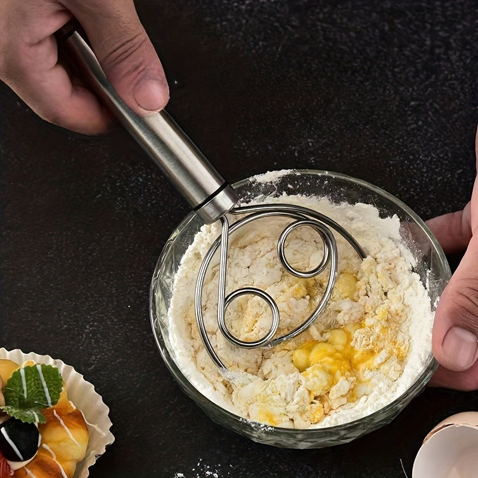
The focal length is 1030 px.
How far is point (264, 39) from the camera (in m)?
0.672
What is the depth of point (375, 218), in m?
0.611
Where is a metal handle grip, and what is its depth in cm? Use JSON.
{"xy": [156, 138], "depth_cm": 52.6}
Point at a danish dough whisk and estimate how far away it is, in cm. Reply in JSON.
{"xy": [211, 204], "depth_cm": 53.6}
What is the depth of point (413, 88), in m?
0.661
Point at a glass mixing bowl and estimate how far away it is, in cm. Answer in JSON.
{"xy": [336, 193], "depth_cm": 61.7}
